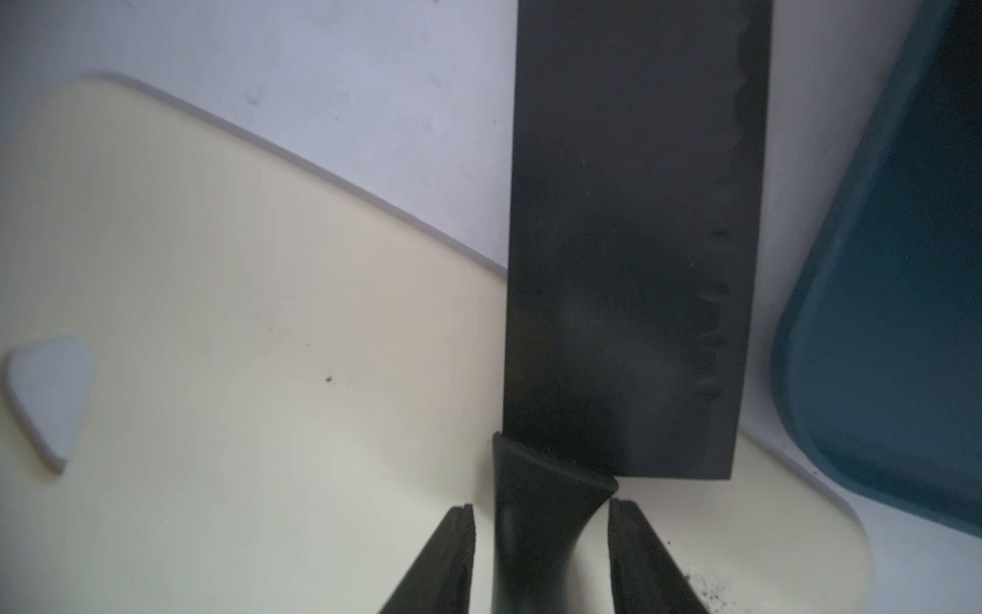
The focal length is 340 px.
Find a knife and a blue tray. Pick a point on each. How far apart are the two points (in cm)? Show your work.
Knife: pixel (626, 240), depth ≈ 9.8 cm
Blue tray: pixel (903, 320), depth ≈ 9.9 cm
Offset across the image ≈ 8.3 cm
Depth offset = 9.9 - 9.8 = 0.1 cm
Total distance = √(offset across the image² + depth offset²) = √(8.3² + 0.1²) = 8.3 cm
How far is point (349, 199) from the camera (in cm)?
9.9
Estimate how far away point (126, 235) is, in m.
0.103
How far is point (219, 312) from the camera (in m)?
0.105
